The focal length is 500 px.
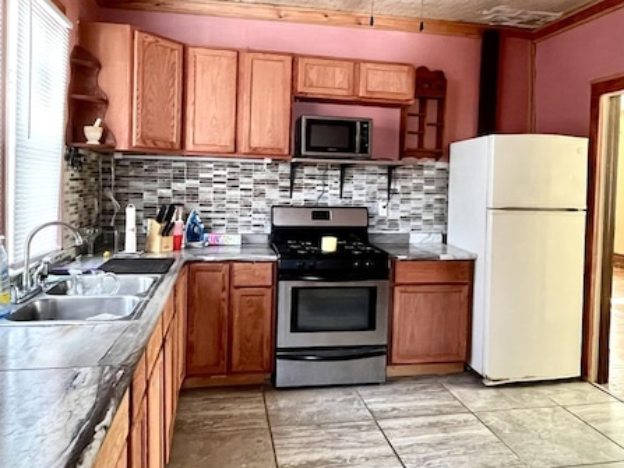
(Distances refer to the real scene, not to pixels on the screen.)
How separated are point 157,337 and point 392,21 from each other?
298 centimetres

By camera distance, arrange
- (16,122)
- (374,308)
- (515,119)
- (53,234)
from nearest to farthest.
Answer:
(16,122)
(53,234)
(374,308)
(515,119)

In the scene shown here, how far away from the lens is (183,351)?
10.1ft

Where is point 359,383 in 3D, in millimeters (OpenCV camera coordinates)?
(317, 974, 3355)

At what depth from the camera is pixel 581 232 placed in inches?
131

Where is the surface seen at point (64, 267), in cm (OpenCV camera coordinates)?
(-127, 17, 264)

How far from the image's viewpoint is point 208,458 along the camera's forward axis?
2500mm

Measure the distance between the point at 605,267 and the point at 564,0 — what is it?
1877mm

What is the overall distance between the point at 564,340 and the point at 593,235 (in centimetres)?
75

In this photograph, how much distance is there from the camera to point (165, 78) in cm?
318

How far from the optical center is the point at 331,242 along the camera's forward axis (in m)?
3.43

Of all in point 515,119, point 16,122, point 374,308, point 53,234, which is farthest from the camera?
point 515,119

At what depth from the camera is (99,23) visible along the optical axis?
322cm

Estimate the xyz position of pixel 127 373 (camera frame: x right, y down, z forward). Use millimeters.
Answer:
(-470, 354, 1328)

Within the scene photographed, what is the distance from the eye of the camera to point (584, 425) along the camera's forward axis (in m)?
2.87

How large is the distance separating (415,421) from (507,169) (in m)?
1.66

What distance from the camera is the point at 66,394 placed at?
4.00 ft

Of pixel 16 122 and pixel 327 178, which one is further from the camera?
pixel 327 178

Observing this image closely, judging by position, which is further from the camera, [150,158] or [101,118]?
[150,158]

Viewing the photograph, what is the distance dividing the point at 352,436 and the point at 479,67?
2.96 m

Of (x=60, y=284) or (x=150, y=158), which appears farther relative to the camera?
(x=150, y=158)

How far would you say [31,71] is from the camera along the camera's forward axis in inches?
93.0

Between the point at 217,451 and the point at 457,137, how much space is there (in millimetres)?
2859
